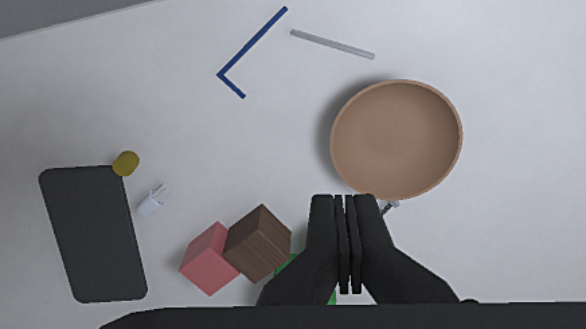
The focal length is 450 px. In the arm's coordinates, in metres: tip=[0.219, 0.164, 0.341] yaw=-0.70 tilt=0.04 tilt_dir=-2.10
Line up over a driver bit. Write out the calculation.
Driver bit: pixel (332, 43)
Where the gripper would land: (320, 43)
Gap right in the picture ≈ 0.009 m
Gap up in the picture ≈ 0.001 m
Picture right, in the arm's axes = (cos(yaw), sin(yaw)) = (cos(-0.70), sin(-0.70)) = (0.765, -0.644)
Picture up, in the arm's axes = (-sin(yaw), cos(yaw)) = (0.644, 0.765)
Move = gap right × picture right + gap up × picture up = 0.009 × (0.765, -0.644) + 0.001 × (0.644, 0.765) = (0.008, -0.005) m
Target = tip + move = (0.219, 0.164) + (0.008, -0.005) = (0.227, 0.159) m
Distance to move = √(0.008² + (-0.005)²) = 0.009 m
Lined up to begin with (within 0.02 m)? 0.009 < 0.02, so yes
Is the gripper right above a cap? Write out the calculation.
Cap: pixel (125, 163)
Where the gripper would land: (320, 43)
Gap right in the picture ≈ -0.173 m
Gap up in the picture ≈ -0.103 m
Picture right, in the arm's axes = (cos(yaw), sin(yaw)) = (cos(-0.70), sin(-0.70)) = (0.765, -0.644)
Picture up, in the arm's axes = (-sin(yaw), cos(yaw)) = (0.644, 0.765)
Move = gap right × picture right + gap up × picture up = -0.173 × (0.765, -0.644) + (-0.103) × (0.644, 0.765) = (-0.199, 0.033) m
Target = tip + move = (0.219, 0.164) + (-0.199, 0.033) = (0.020, 0.197) m
Distance to move = √((-0.199)² + 0.033²) = 0.202 m
Lined up (within 0.02 m)? 0.202 ≥ 0.02, so no
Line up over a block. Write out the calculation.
Block: pixel (257, 245)
Where the gripper would land: (320, 43)
Gap right in the picture ≈ -0.058 m
Gap up in the picture ≈ -0.170 m
Picture right, in the arm's axes = (cos(yaw), sin(yaw)) = (cos(-0.70), sin(-0.70)) = (0.765, -0.644)
Picture up, in the arm's axes = (-sin(yaw), cos(yaw)) = (0.644, 0.765)
Move = gap right × picture right + gap up × picture up = -0.058 × (0.765, -0.644) + (-0.170) × (0.644, 0.765) = (-0.154, -0.093) m
Target = tip + move = (0.219, 0.164) + (-0.154, -0.093) = (0.065, 0.071) m
Distance to move = √((-0.154)² + (-0.093)²) = 0.180 m
Lined up to begin with (within 0.02 m)? 0.180 ≥ 0.02, so no
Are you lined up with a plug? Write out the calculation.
Plug: pixel (154, 200)
Where the gripper would land: (320, 43)
Gap right in the picture ≈ -0.153 m
Gap up in the picture ≈ -0.142 m
Picture right, in the arm's axes = (cos(yaw), sin(yaw)) = (cos(-0.70), sin(-0.70)) = (0.765, -0.644)
Picture up, in the arm's axes = (-sin(yaw), cos(yaw)) = (0.644, 0.765)
Move = gap right × picture right + gap up × picture up = -0.153 × (0.765, -0.644) + (-0.142) × (0.644, 0.765) = (-0.208, -0.010) m
Target = tip + move = (0.219, 0.164) + (-0.208, -0.010) = (0.011, 0.154) m
Distance to move = √((-0.208)² + (-0.010)²) = 0.208 m
Lined up (within 0.02 m)? 0.208 ≥ 0.02, so no
